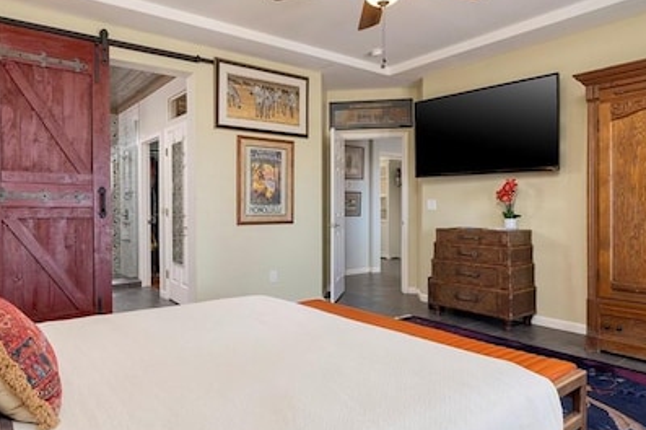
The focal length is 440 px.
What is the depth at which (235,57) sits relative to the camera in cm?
422

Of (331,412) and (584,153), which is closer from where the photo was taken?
(331,412)

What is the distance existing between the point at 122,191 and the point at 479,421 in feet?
22.7

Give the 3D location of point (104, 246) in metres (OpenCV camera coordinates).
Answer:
(-1.75, 0.25, 3.38)

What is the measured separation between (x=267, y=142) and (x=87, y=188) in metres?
1.81

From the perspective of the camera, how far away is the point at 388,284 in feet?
21.7

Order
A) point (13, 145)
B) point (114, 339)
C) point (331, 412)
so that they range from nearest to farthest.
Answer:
point (331, 412) < point (114, 339) < point (13, 145)

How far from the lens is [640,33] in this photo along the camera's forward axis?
12.4ft

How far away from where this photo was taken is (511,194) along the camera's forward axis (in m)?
4.39

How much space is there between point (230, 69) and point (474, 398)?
3718 millimetres

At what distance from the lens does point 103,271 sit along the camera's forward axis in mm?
3384

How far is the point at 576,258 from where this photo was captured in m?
4.14

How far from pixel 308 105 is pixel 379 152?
12.0 ft

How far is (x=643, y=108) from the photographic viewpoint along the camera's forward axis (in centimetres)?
336

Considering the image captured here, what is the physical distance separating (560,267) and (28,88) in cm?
468

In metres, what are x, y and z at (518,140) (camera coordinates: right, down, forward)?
(1.78, -0.68, 4.29)

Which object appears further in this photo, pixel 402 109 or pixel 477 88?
pixel 402 109

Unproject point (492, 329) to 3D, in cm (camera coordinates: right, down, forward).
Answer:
(152, 105, 417)

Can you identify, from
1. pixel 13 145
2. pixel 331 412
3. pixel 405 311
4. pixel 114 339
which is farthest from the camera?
pixel 405 311

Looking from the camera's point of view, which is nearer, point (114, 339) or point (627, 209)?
point (114, 339)

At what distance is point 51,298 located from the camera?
3.16 metres

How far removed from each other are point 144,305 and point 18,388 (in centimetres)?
419

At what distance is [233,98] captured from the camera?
4204 millimetres
